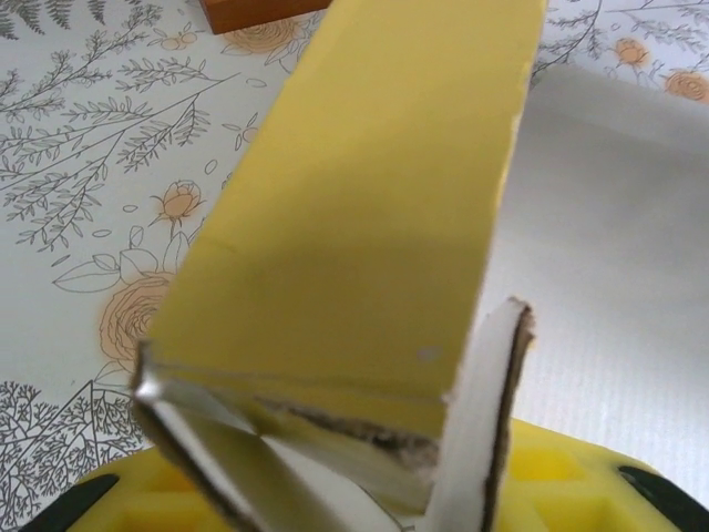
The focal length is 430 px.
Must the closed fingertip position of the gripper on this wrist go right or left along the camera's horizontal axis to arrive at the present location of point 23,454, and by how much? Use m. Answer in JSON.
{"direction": "left", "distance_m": 0.118}

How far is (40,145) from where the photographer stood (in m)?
0.199

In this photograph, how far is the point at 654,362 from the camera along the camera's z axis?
17.4 cm

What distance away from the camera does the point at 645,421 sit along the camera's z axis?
0.164 metres

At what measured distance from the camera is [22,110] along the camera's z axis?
20.7 cm

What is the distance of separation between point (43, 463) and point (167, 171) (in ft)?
0.409

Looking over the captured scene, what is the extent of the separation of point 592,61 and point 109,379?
289 millimetres

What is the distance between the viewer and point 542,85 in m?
0.233

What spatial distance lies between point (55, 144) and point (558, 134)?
24.5 centimetres

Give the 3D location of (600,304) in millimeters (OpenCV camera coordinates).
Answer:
(104, 16, 183)

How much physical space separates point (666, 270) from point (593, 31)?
0.154 metres

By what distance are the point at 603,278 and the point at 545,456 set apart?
143mm

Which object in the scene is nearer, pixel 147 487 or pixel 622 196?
pixel 147 487

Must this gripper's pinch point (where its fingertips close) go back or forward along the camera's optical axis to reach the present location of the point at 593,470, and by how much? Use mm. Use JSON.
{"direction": "back", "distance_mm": 31}

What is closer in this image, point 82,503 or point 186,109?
point 82,503

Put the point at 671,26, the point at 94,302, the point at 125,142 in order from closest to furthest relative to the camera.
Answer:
the point at 94,302 → the point at 125,142 → the point at 671,26

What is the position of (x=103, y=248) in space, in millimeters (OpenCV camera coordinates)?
(-107, -8, 181)

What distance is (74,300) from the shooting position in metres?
0.171

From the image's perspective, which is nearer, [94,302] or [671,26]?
[94,302]

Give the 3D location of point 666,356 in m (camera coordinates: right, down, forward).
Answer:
(0.126, 0.037, 0.175)

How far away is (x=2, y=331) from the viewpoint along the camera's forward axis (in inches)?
6.48

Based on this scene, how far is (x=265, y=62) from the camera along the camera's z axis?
0.228m

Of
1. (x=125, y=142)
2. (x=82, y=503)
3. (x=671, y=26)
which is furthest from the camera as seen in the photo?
(x=671, y=26)

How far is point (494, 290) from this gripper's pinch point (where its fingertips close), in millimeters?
108

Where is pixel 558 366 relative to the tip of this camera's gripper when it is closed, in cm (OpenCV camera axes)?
(7.8, 0.5, 7.8)

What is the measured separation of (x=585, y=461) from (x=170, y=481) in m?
0.064

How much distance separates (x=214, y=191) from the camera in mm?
195
